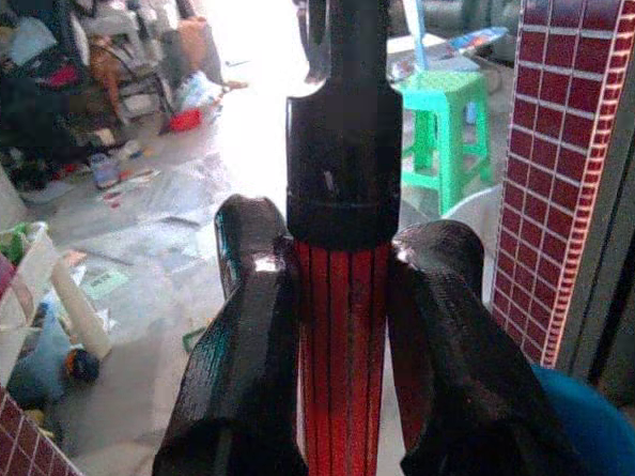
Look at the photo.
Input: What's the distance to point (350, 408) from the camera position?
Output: It's roughly 10.4cm from the lens.
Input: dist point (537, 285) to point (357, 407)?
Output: I'd say 75.3cm.
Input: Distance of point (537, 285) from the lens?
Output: Estimated at 75.8cm.
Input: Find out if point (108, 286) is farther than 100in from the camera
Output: no
